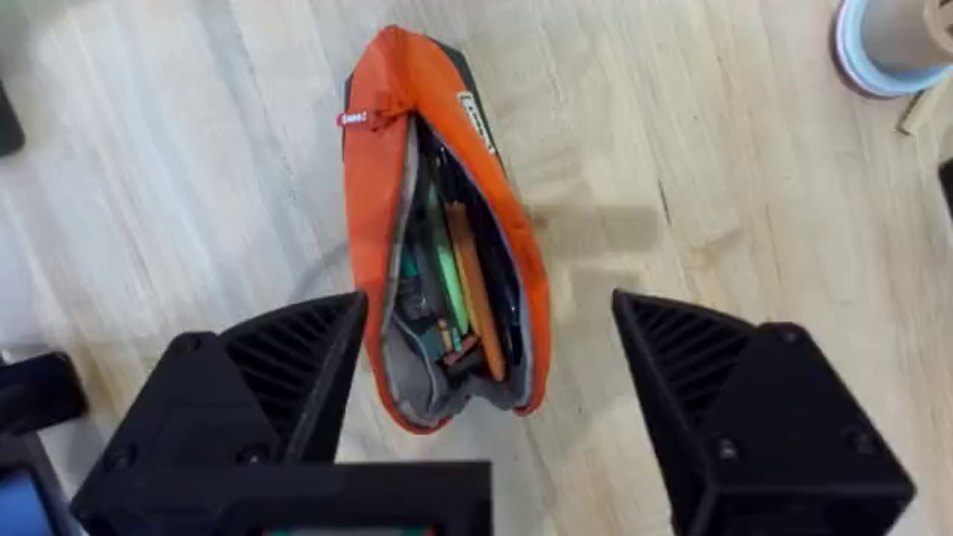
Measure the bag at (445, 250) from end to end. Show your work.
True span ≈ 21.2 cm
Edge pixels: (410, 32), (469, 398)
Span in the image = √((469 − 410)² + (398 − 32)²) = 371 px
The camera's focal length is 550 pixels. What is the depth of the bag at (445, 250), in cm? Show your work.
Distance from the camera = focal length × true span / span in the image = 550 × 21.2 / 371 = 31.4 cm
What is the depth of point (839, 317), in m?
0.378
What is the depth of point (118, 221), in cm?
35.1
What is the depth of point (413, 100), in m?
0.253
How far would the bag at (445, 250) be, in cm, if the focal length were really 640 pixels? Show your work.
Distance from the camera = focal length × true span / span in the image = 640 × 21.2 / 371 = 36.6 cm
